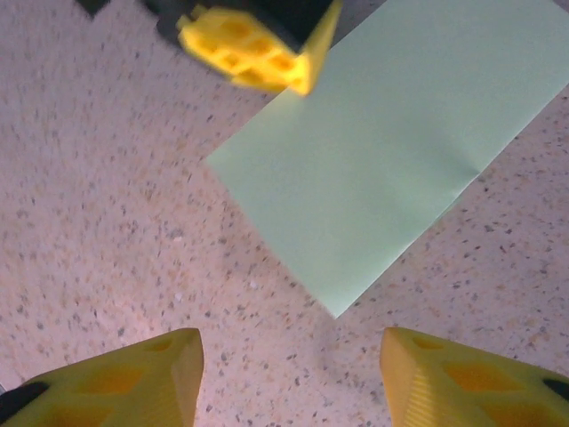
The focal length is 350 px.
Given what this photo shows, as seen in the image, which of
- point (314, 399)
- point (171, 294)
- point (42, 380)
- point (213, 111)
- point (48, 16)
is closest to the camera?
point (42, 380)

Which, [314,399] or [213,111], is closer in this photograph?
[314,399]

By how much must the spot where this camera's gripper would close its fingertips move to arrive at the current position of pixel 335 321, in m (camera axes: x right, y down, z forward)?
(0.024, 0.018, 0.083)

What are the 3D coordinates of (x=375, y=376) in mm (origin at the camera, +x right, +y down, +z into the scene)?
(43, 77, 167)

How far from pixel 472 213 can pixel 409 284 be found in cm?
5.1

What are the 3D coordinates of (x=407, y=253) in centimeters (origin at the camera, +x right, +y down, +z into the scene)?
(6.3, 1.9, 18.0)

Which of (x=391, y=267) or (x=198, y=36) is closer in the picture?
(x=198, y=36)

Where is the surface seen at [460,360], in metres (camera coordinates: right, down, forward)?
(0.036, 0.029, 0.071)

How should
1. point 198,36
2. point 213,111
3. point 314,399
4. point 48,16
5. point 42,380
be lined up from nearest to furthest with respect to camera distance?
1. point 42,380
2. point 198,36
3. point 314,399
4. point 213,111
5. point 48,16

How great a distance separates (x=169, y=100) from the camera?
219 mm

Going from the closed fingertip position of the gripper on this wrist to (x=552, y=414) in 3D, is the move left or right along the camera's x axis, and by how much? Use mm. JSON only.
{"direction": "right", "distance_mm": 41}

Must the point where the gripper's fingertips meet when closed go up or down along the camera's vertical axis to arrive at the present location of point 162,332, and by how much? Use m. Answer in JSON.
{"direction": "down", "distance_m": 0.026}

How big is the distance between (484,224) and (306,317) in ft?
0.34

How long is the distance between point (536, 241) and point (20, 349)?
280 millimetres

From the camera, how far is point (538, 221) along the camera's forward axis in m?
0.18

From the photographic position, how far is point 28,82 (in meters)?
0.24

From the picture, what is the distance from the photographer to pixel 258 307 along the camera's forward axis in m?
0.18

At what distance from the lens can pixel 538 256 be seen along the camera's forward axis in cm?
17.3

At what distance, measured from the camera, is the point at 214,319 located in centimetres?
18.2

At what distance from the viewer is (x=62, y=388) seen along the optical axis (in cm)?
6.3

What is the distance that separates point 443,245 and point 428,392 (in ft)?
0.42

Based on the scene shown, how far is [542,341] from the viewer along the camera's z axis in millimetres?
163

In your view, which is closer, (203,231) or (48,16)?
(203,231)

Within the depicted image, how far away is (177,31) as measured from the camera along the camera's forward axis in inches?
5.12

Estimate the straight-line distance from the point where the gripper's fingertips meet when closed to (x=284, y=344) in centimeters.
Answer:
8.8

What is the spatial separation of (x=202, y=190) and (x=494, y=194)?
0.16m

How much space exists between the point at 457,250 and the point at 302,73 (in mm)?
117
